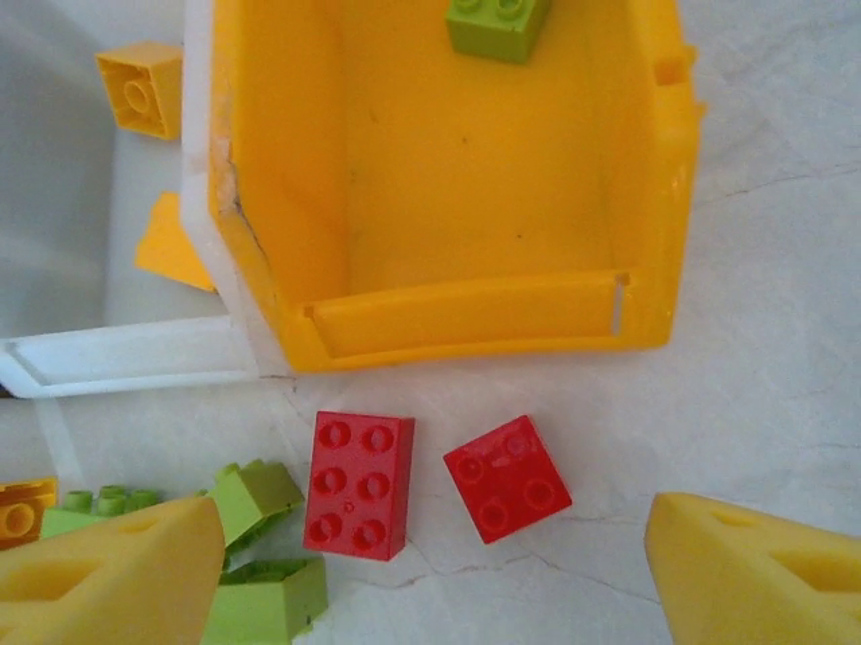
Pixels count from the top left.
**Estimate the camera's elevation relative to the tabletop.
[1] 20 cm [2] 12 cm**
1

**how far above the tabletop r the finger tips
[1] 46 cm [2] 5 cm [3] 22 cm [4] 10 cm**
4

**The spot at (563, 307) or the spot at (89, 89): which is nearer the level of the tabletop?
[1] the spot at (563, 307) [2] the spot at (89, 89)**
2

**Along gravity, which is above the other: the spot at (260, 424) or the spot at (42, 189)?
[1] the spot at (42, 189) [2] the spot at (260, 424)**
1

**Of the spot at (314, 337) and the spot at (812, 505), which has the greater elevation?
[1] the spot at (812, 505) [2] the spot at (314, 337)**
2

